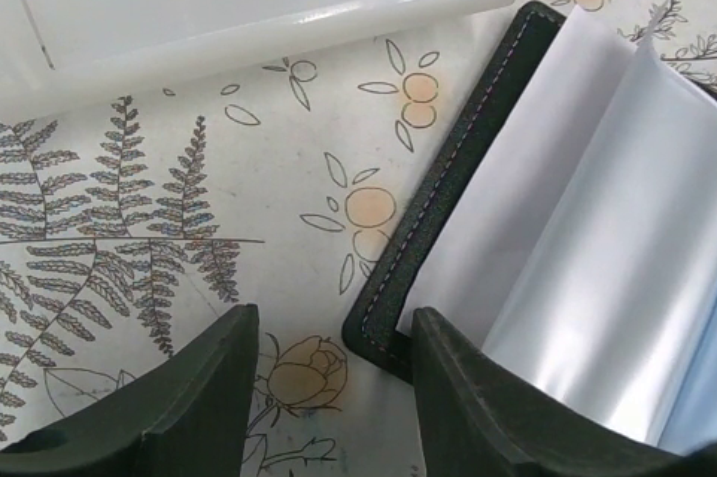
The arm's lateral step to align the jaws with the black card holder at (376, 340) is 9 mm right.
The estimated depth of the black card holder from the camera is 152 mm.
